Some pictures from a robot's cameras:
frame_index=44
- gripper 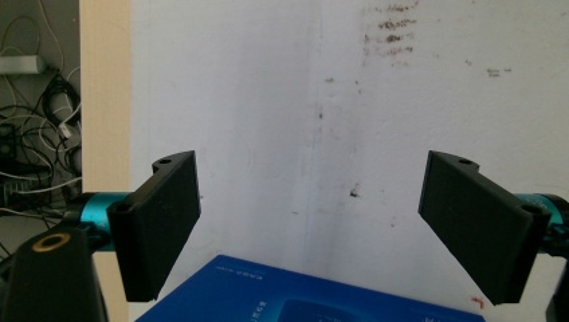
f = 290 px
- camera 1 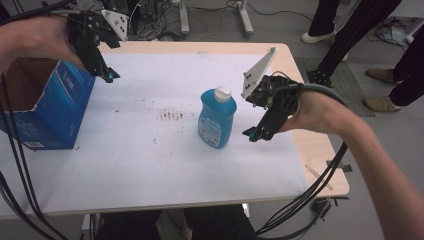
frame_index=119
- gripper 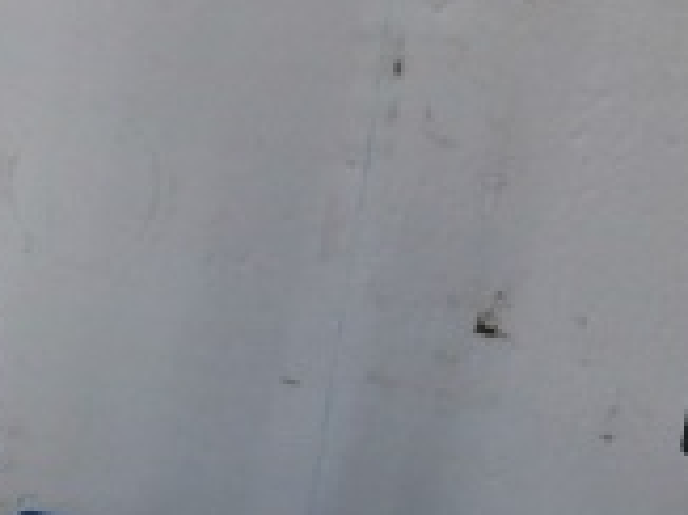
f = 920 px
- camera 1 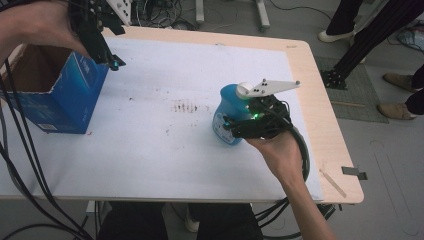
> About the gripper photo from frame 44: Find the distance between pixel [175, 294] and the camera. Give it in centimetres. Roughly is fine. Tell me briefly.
Measured from the camera, pixel [175, 294] is 23 cm away.
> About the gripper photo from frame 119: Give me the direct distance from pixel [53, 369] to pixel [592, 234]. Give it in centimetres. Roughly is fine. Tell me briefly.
The estimated distance from pixel [592, 234] to pixel [53, 369] is 16 cm.
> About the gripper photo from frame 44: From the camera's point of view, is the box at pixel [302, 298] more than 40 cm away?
no
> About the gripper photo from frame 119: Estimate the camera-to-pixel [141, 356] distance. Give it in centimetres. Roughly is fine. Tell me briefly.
The distance from the camera to pixel [141, 356] is 27 cm.
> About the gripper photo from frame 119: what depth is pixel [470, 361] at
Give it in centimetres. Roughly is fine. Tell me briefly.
Pixel [470, 361] sits 26 cm from the camera.
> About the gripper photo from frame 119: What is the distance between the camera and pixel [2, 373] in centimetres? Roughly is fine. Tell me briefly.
The estimated depth of pixel [2, 373] from the camera is 28 cm.
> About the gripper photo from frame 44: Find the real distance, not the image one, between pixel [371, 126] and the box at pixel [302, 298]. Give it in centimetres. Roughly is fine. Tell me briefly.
distance from pixel [371, 126] to the box at pixel [302, 298] is roughly 16 cm
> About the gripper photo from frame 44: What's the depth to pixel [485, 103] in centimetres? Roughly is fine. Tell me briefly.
Pixel [485, 103] lies at roughly 23 cm from the camera.
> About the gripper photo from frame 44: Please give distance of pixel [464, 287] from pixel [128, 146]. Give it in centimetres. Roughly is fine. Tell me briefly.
Between pixel [464, 287] and pixel [128, 146], the distance is 37 cm.
